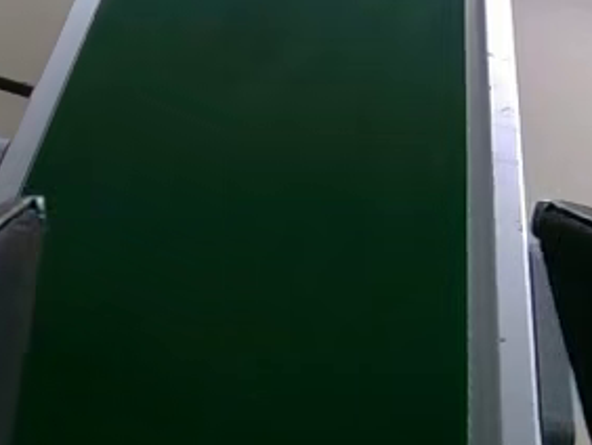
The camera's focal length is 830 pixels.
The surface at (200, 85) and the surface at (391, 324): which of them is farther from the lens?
The surface at (200, 85)
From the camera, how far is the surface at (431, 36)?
About 6.5 inches
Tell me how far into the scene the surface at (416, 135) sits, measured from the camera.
About 6.0 inches
